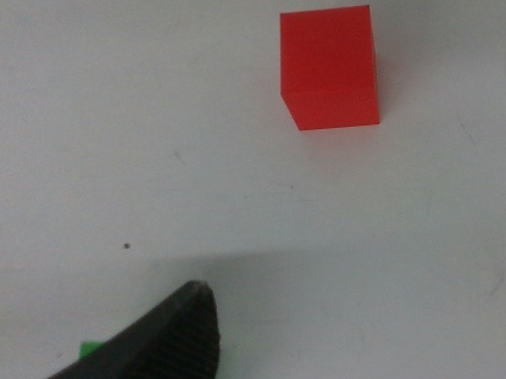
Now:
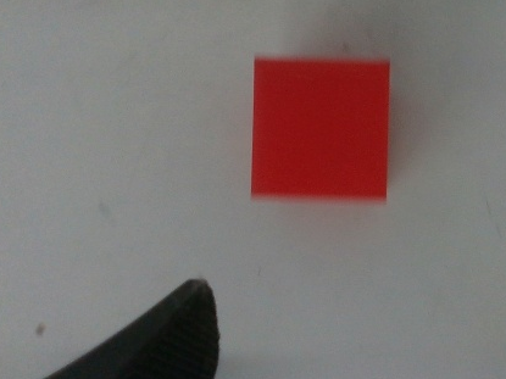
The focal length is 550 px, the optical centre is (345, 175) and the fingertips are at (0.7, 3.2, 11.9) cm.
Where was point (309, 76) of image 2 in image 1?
[316, 20]
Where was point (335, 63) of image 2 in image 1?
[333, 10]
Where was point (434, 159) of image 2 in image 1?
[415, 94]
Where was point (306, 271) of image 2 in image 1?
[326, 182]
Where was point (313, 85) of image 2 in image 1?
[319, 25]
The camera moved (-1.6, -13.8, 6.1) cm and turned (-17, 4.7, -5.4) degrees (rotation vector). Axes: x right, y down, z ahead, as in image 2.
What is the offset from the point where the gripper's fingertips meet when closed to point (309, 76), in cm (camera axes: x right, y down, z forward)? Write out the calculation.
Match in image 1: (316, 20)
Lens distortion: small
With the camera's turn undone = (316, 20) rotated by (17, -4.7, 5.4) degrees = (288, -185)
Disparity in y = -185 − 76 = -261 px
Pixels from centre = -185 − 175 = -360 px
Depth = (focal length × move down − pixels from centre × move ahead) / disparity = (550 × (-13.8) − (-360) × 6.1) / (-261) = (-7590 − (-2196)) / (-261) = -5394 / (-261) = 20.7 cm
Right of the camera = (x − centre x) × depth / focal length = (309 − 345) × 20.7 / 550 = -1.4 cm
Down from the camera = (y − centre y) × depth / focal length = (76 − 175) × 20.7 / 550 = -3.7 cm
Offset = (right, down, depth) − fingertips = (-1.4, -3.7, 20.7) − (0.7, 3.2, 11.9) = (-2.1, -6.9, 8.8) cm
If I closed now, would that point be between the fingertips? no
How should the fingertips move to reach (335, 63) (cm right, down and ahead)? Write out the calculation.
Match in image 1: (333, 10)
Lens distortion: small
With the camera's turn undone = (333, 10) rotated by (17, -4.7, 5.4) degrees = (309, -196)
Disparity in y = -196 − 63 = -259 px
Pixels from centre = -196 − 175 = -371 px
Depth = (focal length × move down − pixels from centre × move ahead) / disparity = (550 × (-13.8) − (-371) × 6.1) / (-259) = (-7590 − (-2263.1)) / (-259) = -5326.9 / (-259) = 20.6 cm
Right of the camera = (x − centre x) × depth / focal length = (335 − 345) × 20.6 / 550 = -0.4 cm
Down from the camera = (y − centre y) × depth / focal length = (63 − 175) × 20.6 / 550 = -4.2 cm
Offset = (right, down, depth) − fingertips = (-0.4, -4.2, 20.6) − (0.7, 3.2, 11.9) = (-1.1, -7.4, 8.7) cm
If I closed now, would that point be between the fingertips? no
